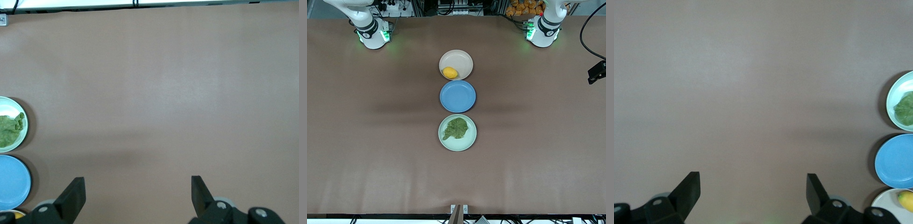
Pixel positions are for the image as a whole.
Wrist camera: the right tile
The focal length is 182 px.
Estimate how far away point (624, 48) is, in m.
0.54
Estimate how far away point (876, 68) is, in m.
0.54
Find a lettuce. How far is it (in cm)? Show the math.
Location: (906, 108)
Opposite edges: (903, 96), (903, 124)
Size in pixels = 124 − 96 = 28 px
Physical size ≈ 8.9 cm
Depth = focal length × physical size ÷ size in pixels = 182 × 8.9 ÷ 28 = 57.9 cm
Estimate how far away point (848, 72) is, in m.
0.55
